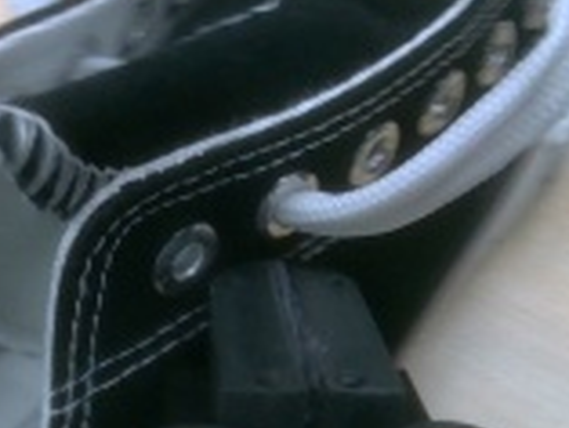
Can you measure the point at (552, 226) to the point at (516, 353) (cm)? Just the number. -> 2.9
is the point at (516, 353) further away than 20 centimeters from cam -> No.
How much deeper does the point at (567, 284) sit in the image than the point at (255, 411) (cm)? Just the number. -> 8.8
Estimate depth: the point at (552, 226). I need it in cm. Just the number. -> 17.2
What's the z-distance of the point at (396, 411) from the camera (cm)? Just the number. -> 8.0
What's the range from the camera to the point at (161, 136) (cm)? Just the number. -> 8.9
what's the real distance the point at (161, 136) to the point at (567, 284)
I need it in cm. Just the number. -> 10.7
